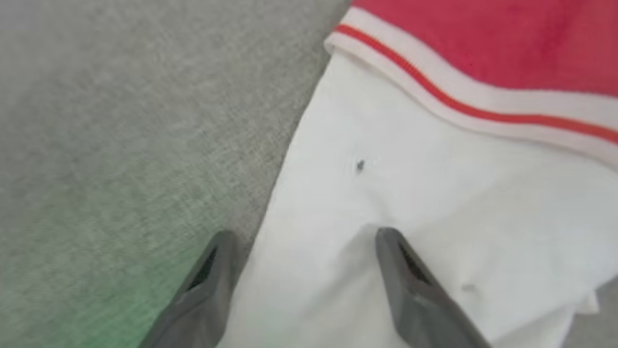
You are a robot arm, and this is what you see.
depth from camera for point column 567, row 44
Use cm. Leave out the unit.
12.5
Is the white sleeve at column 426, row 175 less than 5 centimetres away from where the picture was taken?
No.
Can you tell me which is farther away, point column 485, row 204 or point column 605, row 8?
point column 605, row 8
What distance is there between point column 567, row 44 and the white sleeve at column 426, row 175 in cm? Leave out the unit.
7.3
